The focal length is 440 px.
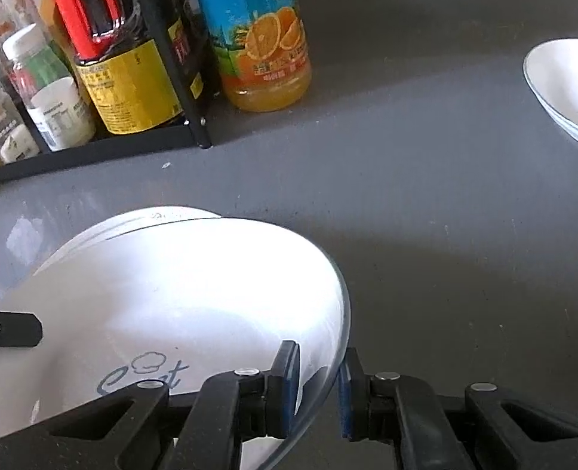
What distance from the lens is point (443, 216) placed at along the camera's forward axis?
269 millimetres

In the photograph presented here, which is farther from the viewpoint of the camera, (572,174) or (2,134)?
(2,134)

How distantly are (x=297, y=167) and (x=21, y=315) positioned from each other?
21.5 cm

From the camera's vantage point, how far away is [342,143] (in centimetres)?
32.9

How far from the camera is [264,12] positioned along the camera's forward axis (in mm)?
303

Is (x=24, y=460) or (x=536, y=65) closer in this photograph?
(x=24, y=460)

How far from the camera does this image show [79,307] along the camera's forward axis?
0.633ft

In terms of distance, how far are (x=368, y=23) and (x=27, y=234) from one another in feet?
1.34

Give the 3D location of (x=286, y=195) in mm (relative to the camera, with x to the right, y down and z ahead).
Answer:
(-2, -28, 308)

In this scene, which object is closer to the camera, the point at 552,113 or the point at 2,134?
the point at 552,113

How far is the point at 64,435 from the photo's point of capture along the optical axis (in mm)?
69

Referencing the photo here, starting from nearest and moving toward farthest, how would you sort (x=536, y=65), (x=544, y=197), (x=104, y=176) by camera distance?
(x=544, y=197) → (x=536, y=65) → (x=104, y=176)

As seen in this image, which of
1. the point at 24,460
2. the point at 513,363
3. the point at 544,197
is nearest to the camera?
the point at 24,460

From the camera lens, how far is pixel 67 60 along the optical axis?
1.157 feet

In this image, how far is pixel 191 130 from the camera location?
0.35 m

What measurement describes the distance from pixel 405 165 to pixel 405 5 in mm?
241

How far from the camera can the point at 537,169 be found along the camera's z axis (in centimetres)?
27.6

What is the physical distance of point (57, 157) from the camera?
38.5 centimetres

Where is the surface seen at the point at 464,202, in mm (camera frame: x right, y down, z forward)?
(114, -22, 272)

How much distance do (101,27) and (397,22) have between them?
0.31 metres

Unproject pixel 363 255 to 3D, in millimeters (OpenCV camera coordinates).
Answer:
(45, 12, 263)

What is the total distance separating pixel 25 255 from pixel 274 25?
0.917 ft

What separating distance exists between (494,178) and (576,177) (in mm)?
64
